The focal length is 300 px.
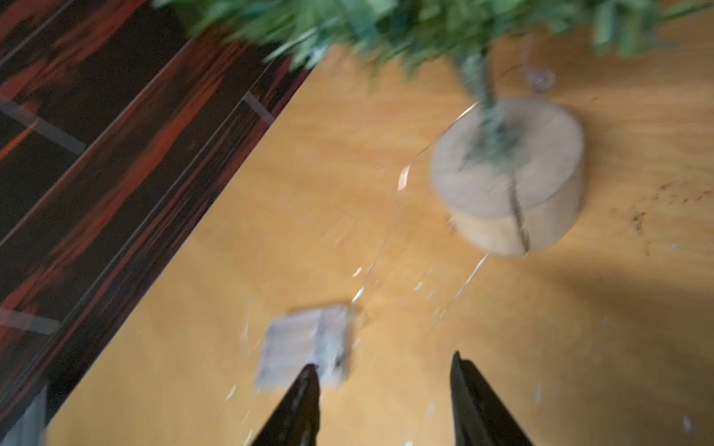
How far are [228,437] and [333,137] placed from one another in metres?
0.319

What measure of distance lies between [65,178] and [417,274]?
530 millimetres

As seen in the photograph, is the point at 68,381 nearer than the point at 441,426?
No

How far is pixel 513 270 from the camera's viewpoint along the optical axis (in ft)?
0.645

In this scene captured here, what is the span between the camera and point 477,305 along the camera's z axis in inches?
7.85

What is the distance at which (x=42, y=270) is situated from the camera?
0.472 m

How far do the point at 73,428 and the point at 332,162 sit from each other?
0.436m

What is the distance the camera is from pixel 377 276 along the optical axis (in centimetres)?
25.6

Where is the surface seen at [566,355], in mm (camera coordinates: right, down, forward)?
(117, 69, 160)

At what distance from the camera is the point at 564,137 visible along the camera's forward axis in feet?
0.541

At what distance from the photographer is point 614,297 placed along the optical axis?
0.521 feet

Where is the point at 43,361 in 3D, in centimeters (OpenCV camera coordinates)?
(-47.0, 19.3, 49.8)

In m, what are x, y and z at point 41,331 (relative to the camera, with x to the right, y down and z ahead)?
(-0.467, 0.149, 0.489)

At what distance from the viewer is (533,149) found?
173 mm

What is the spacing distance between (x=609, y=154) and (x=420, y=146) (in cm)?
15.9

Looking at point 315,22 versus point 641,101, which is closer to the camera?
point 315,22

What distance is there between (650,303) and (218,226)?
0.478 metres

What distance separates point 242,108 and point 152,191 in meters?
0.209

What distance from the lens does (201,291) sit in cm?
39.7

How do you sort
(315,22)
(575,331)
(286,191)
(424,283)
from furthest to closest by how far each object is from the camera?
(286,191) → (424,283) → (575,331) → (315,22)

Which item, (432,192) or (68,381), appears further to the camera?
(68,381)

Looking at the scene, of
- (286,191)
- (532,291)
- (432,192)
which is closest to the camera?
(532,291)

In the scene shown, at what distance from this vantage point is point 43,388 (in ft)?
1.656
